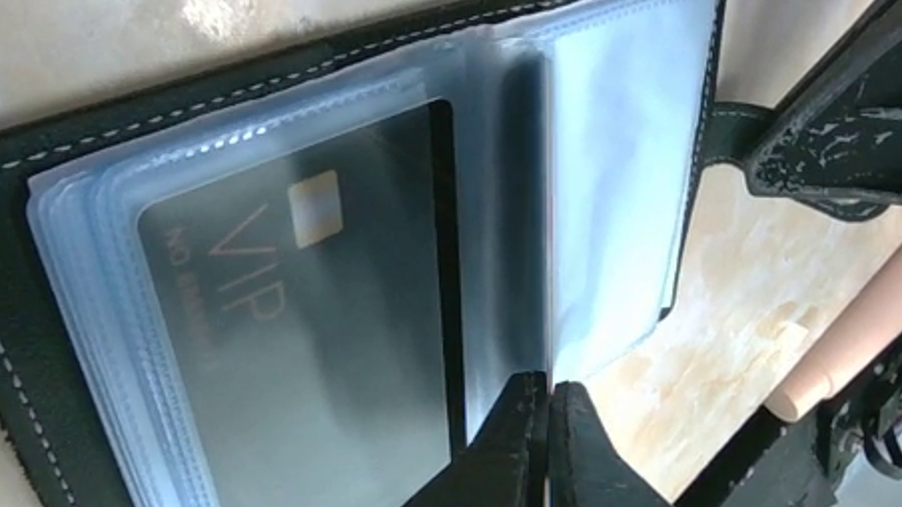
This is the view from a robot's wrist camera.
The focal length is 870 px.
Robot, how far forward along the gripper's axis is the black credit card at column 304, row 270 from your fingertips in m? 0.011 m.
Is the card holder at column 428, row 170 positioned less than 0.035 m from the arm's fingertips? No.
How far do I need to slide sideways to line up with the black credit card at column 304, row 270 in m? Left 0.039 m.
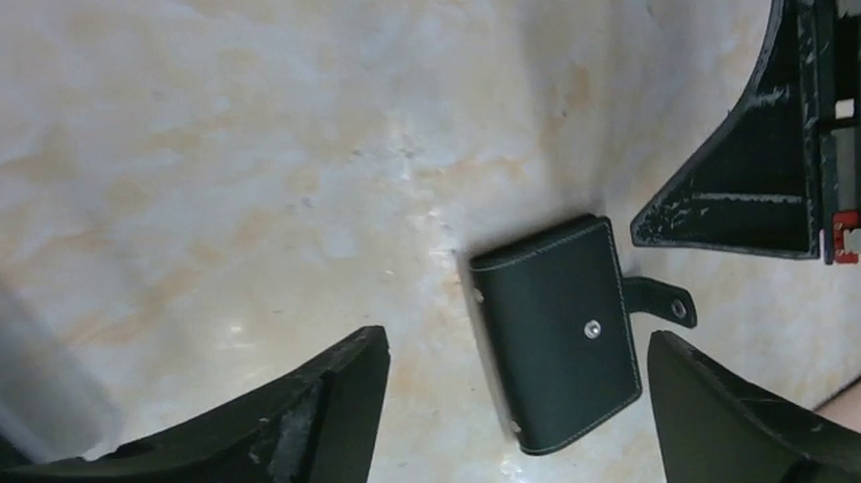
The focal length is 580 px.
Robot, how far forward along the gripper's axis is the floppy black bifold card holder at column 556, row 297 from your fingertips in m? 0.087 m.
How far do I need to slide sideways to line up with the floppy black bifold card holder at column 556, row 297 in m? Right 0.020 m.
